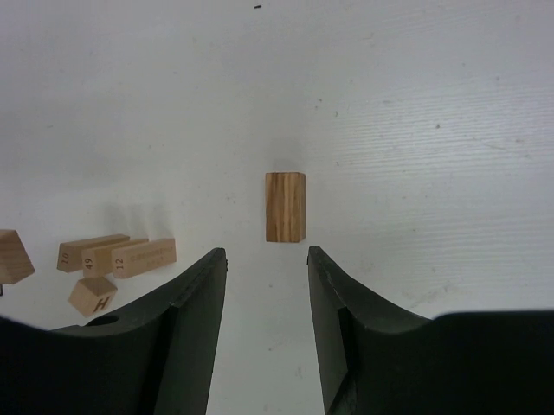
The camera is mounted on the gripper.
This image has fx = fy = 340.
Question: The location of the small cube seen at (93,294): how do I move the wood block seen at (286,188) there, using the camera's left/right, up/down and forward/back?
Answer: 200 mm left; 107 mm down; 64 mm forward

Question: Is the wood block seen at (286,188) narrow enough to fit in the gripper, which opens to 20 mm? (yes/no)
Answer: no

